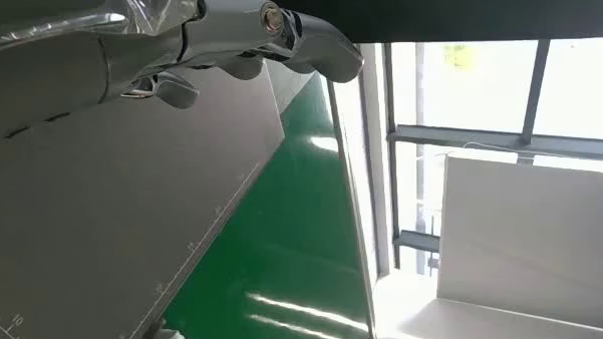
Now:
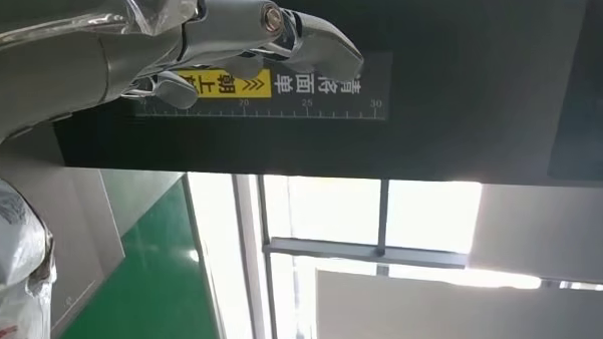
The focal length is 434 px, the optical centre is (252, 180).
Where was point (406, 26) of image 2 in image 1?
out of view
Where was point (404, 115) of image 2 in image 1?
out of view
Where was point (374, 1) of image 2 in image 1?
out of view
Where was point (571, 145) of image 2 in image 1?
out of view
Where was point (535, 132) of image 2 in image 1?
out of view
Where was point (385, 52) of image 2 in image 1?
out of view
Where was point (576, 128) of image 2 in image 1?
out of view
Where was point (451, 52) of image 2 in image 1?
out of view
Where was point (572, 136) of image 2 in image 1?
out of view
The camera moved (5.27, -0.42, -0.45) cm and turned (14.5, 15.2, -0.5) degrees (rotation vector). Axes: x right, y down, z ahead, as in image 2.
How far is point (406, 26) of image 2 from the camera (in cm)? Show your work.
Same point in image 1: out of view, so can't triangulate
Estimated depth ≈ 28.1 cm
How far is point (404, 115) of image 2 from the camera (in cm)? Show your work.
Same point in image 1: out of view, so can't triangulate
Estimated depth ≈ 30.9 cm
